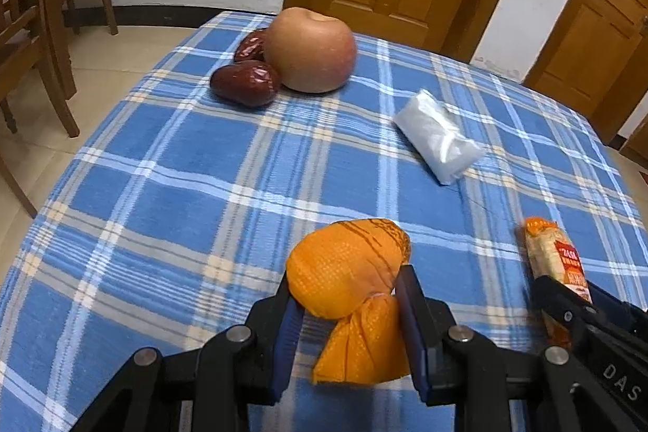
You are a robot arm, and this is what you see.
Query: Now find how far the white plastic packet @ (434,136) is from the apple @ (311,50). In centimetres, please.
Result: 10.5
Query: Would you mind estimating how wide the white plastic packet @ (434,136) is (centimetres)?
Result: 3.4
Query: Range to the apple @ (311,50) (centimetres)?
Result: 21.1
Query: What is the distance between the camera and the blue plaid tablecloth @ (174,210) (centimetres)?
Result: 15.5
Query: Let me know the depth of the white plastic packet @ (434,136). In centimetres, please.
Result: 21.3
